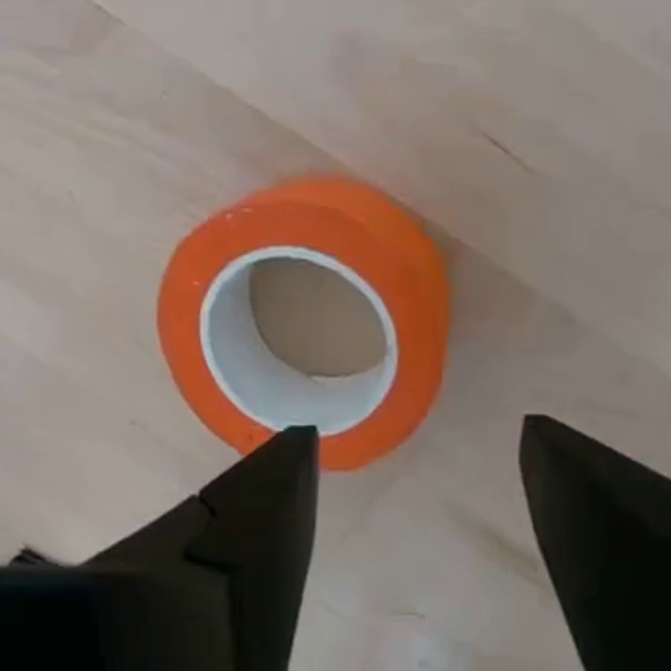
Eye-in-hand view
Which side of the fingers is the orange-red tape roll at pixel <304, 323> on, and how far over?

24 mm to the left.

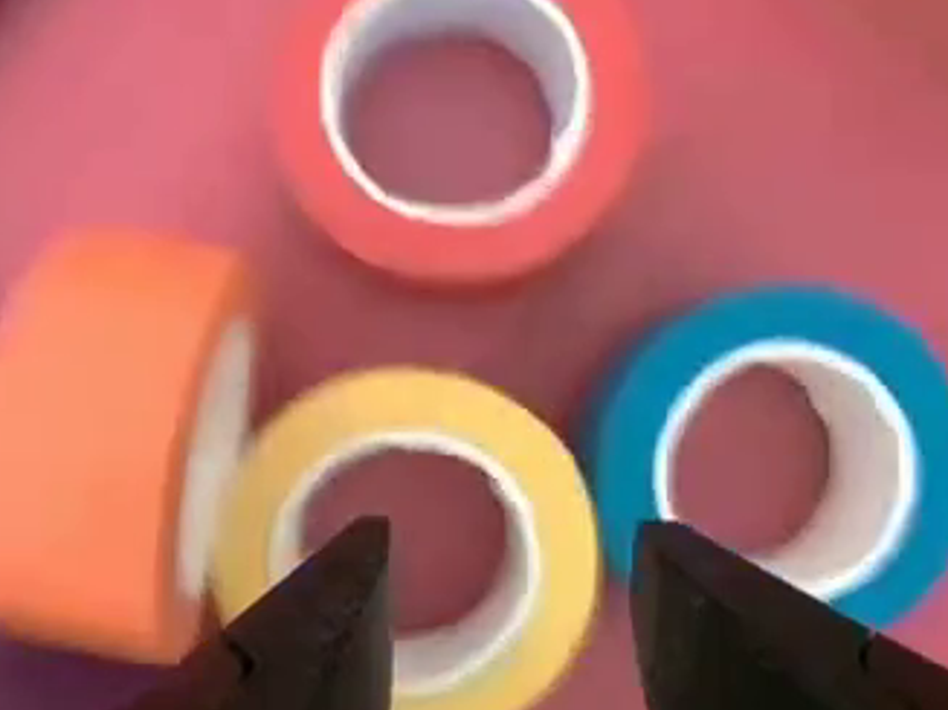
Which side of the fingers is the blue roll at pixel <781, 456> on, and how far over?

57 mm to the right.

